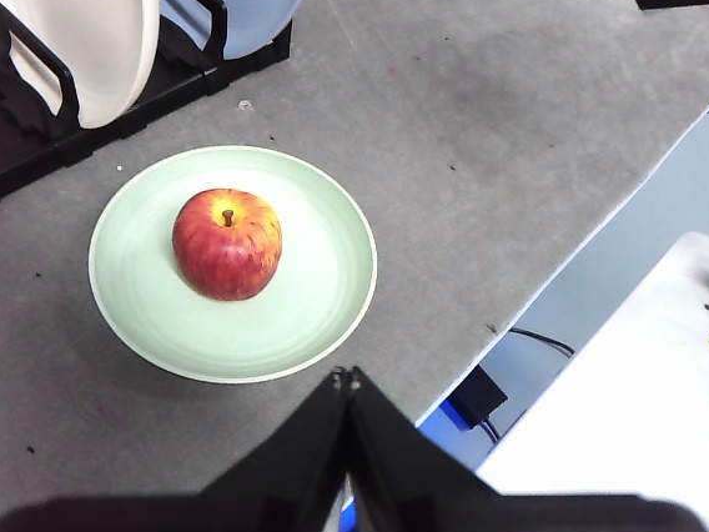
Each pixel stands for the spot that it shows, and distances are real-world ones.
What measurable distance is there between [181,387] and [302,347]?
8.3 cm

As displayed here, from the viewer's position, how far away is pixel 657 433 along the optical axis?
0.413 m

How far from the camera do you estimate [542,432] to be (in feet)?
1.312

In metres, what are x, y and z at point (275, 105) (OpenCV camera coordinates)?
(-0.072, -0.147, 0.518)

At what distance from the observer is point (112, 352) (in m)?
0.374

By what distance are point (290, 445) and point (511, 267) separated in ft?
1.320

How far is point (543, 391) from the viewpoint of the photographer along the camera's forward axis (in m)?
0.416

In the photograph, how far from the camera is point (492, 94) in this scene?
580 millimetres

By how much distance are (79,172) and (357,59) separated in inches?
11.27

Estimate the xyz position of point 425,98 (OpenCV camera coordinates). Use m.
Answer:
(0.069, -0.165, 0.560)

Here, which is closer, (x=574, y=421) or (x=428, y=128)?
(x=574, y=421)

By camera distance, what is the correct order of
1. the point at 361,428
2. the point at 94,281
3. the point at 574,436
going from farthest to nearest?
the point at 574,436, the point at 94,281, the point at 361,428

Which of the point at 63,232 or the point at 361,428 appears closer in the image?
the point at 361,428

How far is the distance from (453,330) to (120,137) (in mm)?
311

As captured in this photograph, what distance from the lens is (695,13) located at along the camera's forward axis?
0.737 metres

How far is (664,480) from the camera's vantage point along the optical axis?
39.7 cm

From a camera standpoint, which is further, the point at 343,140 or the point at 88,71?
the point at 343,140

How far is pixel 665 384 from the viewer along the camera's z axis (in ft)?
1.430

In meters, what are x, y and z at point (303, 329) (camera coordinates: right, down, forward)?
(-0.036, 0.045, 0.400)

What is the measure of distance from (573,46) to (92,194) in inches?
20.93

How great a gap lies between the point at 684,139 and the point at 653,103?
2.02 inches

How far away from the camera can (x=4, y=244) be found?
400mm

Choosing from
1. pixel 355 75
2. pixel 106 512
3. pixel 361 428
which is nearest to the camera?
pixel 106 512
